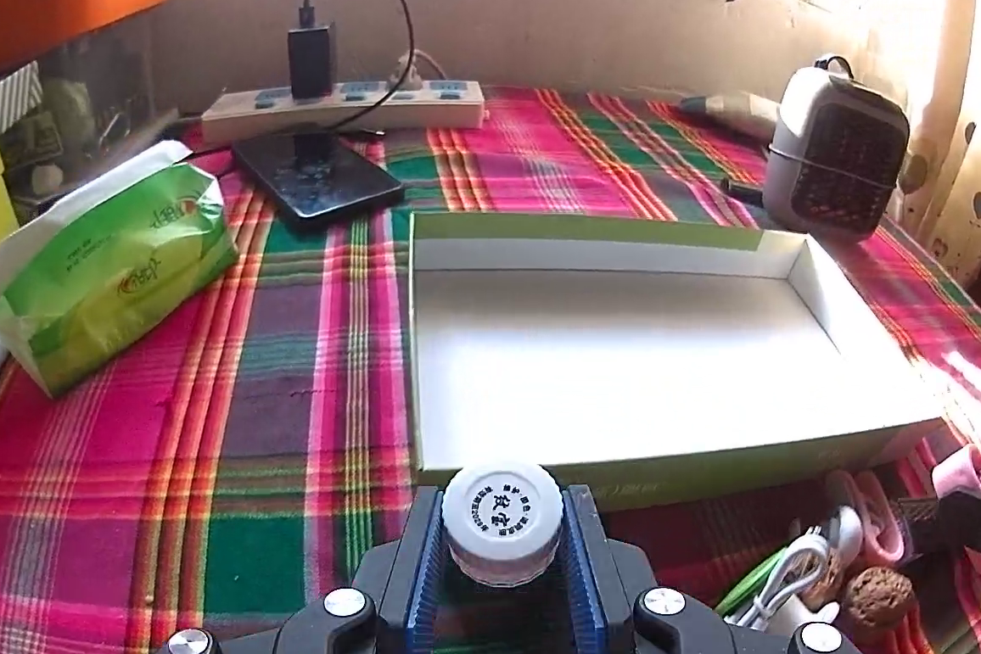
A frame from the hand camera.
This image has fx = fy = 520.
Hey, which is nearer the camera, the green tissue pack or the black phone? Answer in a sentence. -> I'd say the green tissue pack.
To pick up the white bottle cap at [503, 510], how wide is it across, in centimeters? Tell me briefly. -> About 2.5 cm across.
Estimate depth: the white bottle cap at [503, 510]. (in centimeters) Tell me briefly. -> About 11.1 cm from the camera.
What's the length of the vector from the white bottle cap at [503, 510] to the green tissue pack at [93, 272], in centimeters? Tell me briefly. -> About 22.7 cm apart.
